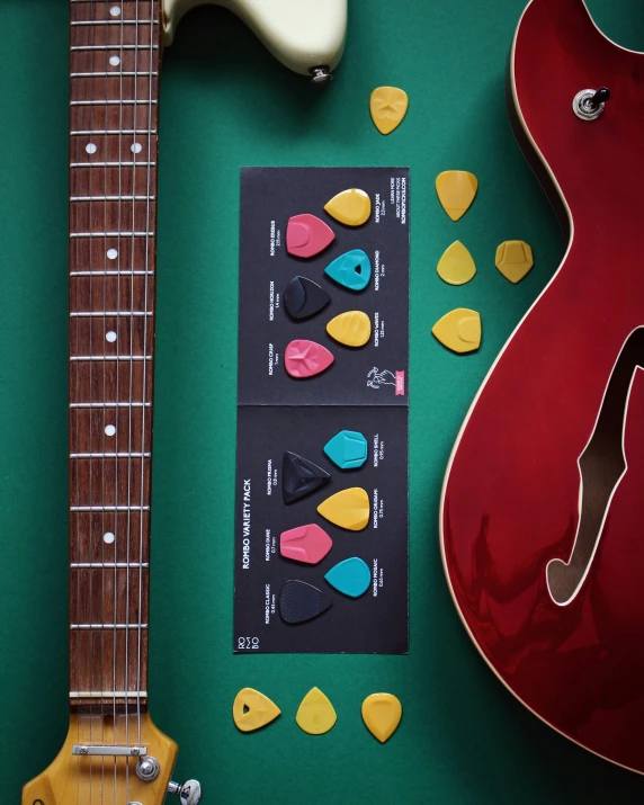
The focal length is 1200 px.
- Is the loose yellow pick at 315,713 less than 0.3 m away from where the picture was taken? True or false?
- false
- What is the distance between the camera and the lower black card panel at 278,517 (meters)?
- 0.740 m
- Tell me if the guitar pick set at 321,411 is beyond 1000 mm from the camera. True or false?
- false
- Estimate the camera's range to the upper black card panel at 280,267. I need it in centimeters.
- 75.1 cm
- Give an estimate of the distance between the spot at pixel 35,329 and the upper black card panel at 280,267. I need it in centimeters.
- 15.8 cm
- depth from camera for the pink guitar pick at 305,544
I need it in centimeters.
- 73.6 cm
